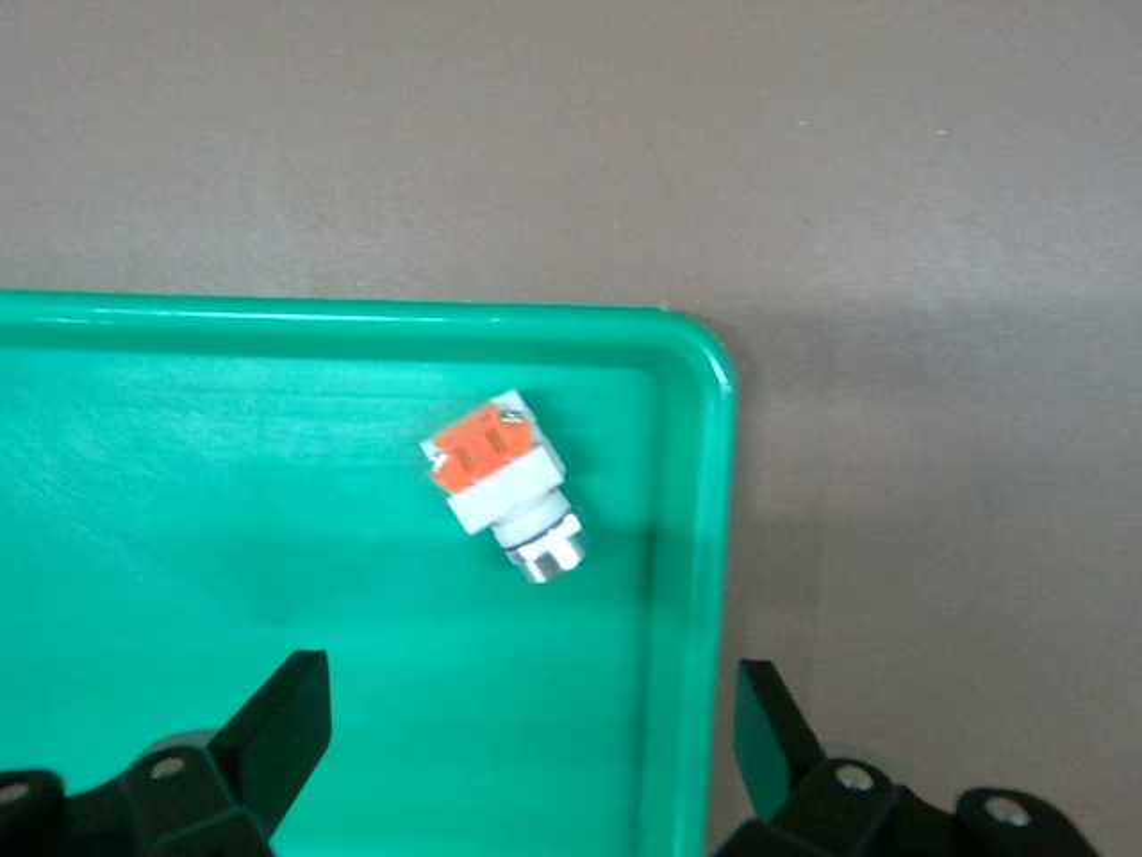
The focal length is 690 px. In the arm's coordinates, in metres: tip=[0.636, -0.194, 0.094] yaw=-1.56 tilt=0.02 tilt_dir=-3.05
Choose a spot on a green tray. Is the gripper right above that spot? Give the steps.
Green tray: at (220, 500)
Going straight down, the gripper lands at: (549, 571)
Gap right in the picture ≈ -0.123 m
Gap up in the picture ≈ 0.030 m
Picture right, in the arm's axes = (cos(yaw), sin(yaw)) = (cos(-1.56), sin(-1.56)) = (0.011, -1.000)
Picture up, in the arm's axes = (-sin(yaw), cos(yaw)) = (1.000, 0.011)
Move = gap right * picture right + gap up * picture up = -0.123 * (0.011, -1.000) + 0.030 * (1.000, 0.011) = (0.029, 0.123) m
Goal = tip + move = (0.636, -0.194) + (0.029, 0.123) = (0.665, -0.071) m
Length of the move = sqrt(0.029^2 + 0.123^2) = 0.126 m
Lined up (within 0.02 m)? 0.126 >= 0.02, so no
